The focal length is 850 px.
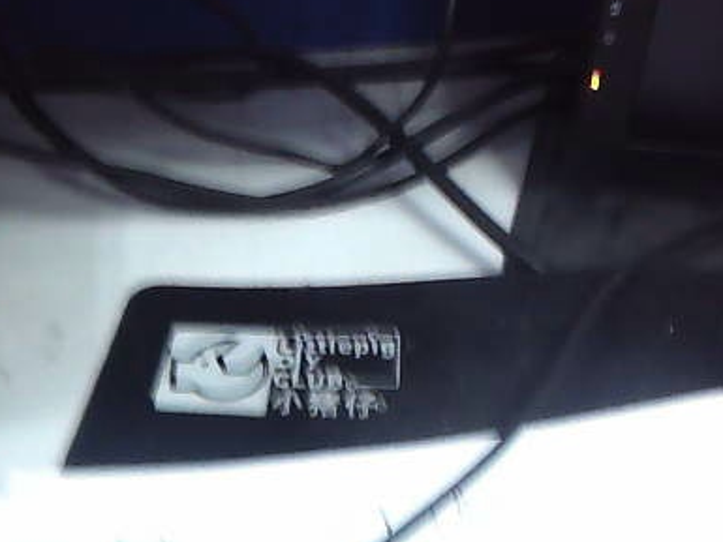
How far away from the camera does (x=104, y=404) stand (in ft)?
0.795

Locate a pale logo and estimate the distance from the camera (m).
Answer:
(282, 372), 0.254 m

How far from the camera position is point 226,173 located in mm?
333

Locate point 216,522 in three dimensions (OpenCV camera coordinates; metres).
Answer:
(-0.037, 0.064, 0.213)

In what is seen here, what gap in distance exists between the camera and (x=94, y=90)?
1.230ft

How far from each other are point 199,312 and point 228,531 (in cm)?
8.4

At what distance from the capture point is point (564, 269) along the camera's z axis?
0.935 ft

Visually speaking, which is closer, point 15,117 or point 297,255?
point 297,255

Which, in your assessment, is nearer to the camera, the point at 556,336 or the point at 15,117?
the point at 556,336

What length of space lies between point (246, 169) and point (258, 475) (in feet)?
0.482

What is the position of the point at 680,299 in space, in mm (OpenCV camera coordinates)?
(100, 9, 275)

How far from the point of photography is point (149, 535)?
20.9 cm

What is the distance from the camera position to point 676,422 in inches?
9.56

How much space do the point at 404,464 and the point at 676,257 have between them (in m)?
0.124

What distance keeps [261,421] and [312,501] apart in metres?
0.031

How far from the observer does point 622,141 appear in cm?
29.7

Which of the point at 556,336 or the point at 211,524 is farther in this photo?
the point at 556,336

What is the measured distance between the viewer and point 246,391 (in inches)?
9.74
